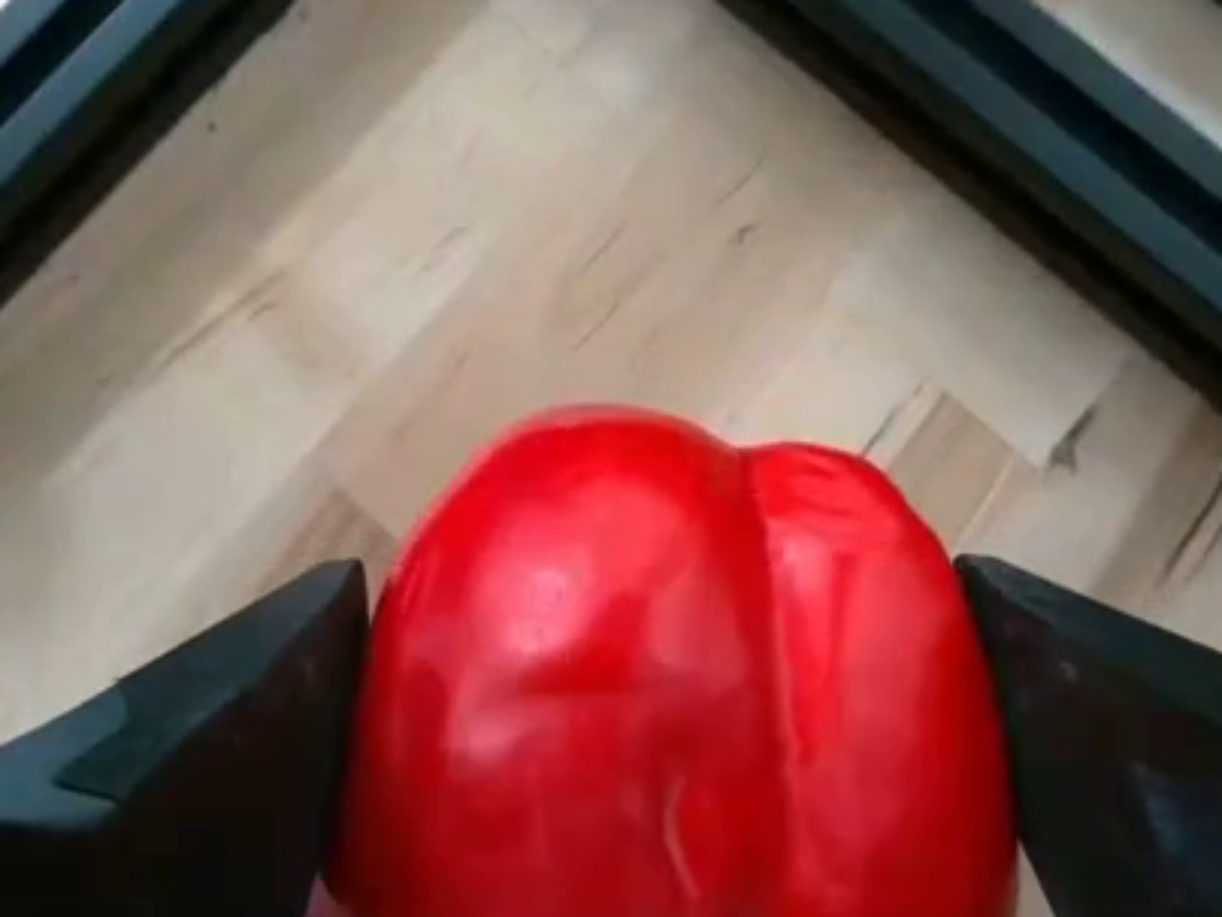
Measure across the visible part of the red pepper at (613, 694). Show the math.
True span ≈ 5.9 cm
Edge pixels: (364, 694), (990, 694)
Span in the image = 990 − 364 = 626 px
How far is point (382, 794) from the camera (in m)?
0.087
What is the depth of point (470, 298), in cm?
14.5
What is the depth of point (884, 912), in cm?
8.3
